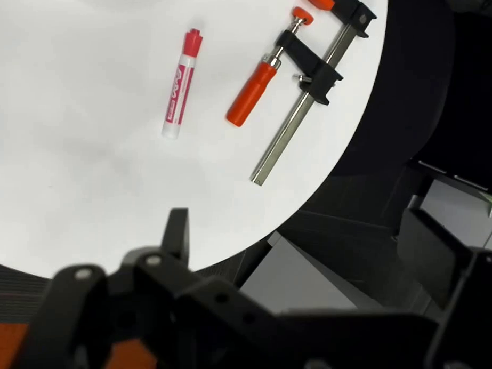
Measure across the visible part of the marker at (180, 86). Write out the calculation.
Actual span ~ 12.4 cm
Edges: (168, 137), (195, 28)
Span in the image = sqrt((195 - 168)**2 + (137 - 28)**2) = 112 px
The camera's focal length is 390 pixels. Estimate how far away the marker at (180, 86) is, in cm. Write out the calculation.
Distance from the camera = focal length * actual span / span in the image = 390 * 12.4 / 112 = 43.2 cm
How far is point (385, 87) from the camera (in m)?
0.88
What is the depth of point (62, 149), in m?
0.42
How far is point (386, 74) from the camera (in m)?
0.87
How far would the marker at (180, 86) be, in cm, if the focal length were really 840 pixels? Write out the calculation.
Distance from the camera = focal length * actual span / span in the image = 840 * 12.4 / 112 = 93.0 cm
